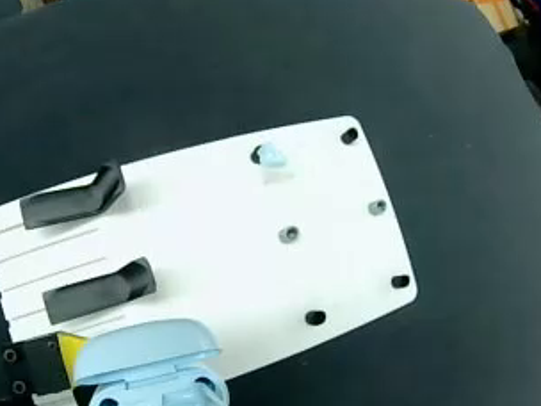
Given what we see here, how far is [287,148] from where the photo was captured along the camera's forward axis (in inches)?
11.12

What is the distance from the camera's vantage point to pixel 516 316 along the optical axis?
343 mm

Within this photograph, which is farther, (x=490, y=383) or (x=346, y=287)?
(x=490, y=383)

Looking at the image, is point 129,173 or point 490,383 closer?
point 129,173

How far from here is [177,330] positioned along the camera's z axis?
0.344 feet

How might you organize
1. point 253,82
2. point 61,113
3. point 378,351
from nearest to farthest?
1. point 61,113
2. point 378,351
3. point 253,82

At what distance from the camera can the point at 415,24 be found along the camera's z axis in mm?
400

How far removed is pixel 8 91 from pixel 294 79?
0.773ft

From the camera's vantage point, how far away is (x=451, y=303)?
31.0 cm

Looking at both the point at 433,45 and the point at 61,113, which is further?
the point at 433,45

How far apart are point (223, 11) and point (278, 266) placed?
9.15 inches

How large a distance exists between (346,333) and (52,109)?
0.280m

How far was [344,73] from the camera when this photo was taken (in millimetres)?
333

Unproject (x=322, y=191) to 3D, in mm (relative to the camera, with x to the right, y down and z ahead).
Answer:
(40, -9, 283)

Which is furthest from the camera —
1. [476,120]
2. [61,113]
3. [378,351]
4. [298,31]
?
[476,120]

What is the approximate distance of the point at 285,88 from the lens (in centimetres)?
30.7

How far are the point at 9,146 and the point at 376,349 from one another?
0.322 m

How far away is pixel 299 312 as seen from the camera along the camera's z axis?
253mm

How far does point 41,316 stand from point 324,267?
19.8 cm

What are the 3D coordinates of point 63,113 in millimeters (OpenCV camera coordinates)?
(-150, -74, 246)

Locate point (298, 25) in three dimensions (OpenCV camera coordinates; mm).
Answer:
(33, -171, 334)

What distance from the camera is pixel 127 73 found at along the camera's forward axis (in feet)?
0.884

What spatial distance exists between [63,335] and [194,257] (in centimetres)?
13.4
